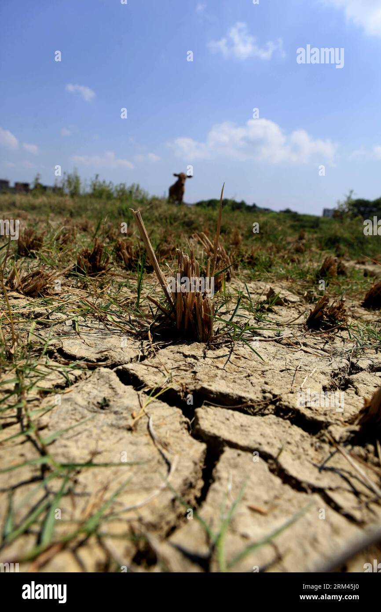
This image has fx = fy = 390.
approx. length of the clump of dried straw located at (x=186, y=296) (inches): 11
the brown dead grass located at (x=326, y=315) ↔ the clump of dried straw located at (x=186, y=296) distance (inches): 15
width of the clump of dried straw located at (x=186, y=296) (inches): 5
